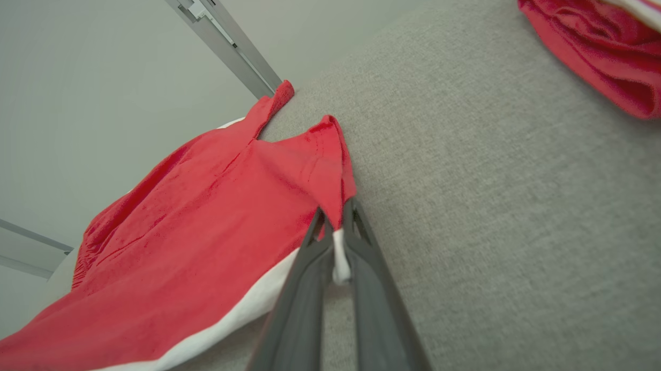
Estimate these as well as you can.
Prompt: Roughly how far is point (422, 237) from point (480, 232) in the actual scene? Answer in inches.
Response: 1.0 inches

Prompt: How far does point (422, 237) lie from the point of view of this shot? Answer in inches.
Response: 5.1 inches

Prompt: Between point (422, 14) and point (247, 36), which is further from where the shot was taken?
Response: Point (247, 36)

